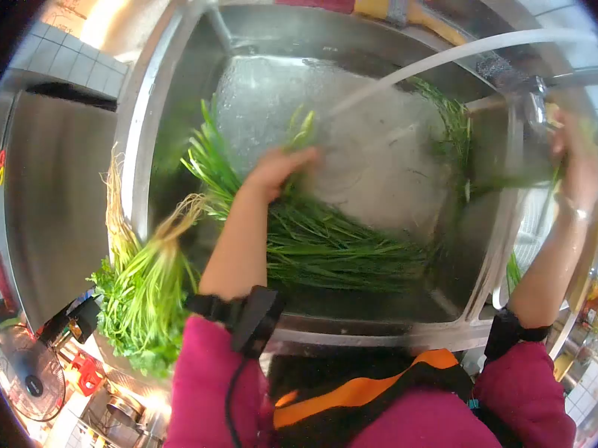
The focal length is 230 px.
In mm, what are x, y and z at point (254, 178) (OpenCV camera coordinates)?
(-62, -63, 306)

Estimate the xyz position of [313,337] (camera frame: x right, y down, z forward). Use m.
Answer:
(0.018, 0.158, 0.291)

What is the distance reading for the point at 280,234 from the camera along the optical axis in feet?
1.207

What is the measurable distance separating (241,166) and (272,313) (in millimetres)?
240

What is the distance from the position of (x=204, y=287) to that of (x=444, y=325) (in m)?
0.384

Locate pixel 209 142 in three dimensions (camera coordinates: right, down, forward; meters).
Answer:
(-0.152, -0.137, 0.347)

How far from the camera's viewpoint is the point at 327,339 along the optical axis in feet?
0.953

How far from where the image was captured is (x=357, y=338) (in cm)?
29.4

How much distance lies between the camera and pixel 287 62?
1.051ft

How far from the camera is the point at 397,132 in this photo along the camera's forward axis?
375 millimetres

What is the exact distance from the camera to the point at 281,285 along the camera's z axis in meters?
0.371

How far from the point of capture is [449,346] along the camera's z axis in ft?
0.989

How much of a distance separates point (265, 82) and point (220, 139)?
0.405ft

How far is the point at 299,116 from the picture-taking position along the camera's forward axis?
0.341 m

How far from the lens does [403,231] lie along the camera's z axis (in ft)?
1.258
